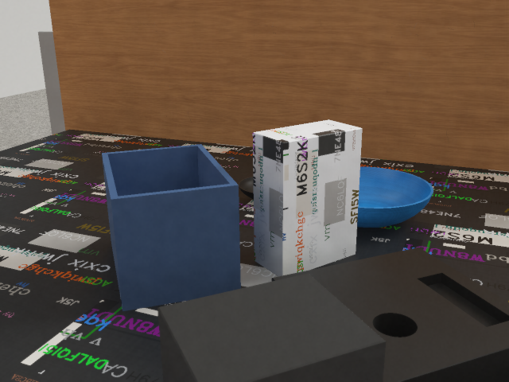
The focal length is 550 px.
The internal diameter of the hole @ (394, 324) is 3.2 centimeters.
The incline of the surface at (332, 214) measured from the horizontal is 90 degrees.
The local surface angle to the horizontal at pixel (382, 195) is 36 degrees.
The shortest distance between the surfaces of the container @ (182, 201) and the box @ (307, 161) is 3.2 centimeters.
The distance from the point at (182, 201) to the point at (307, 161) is 12.8 centimeters.
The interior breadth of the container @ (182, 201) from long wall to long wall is 10.0 centimeters.
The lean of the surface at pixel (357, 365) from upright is 0 degrees.
